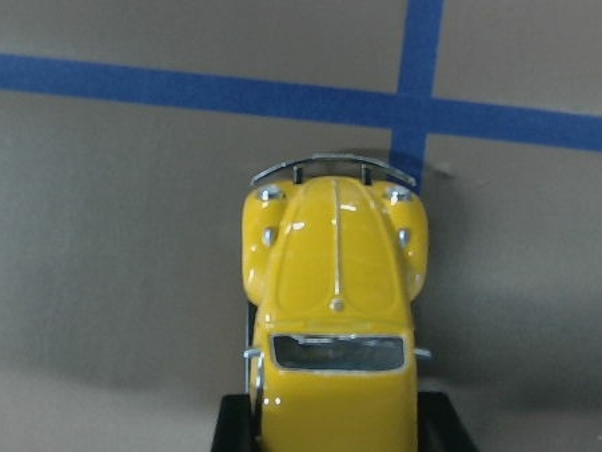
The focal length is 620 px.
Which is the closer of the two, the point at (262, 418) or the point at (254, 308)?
The point at (262, 418).

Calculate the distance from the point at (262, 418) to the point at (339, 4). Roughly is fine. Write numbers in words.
Four inches.

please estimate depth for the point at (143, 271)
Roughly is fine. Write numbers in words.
Seven inches.

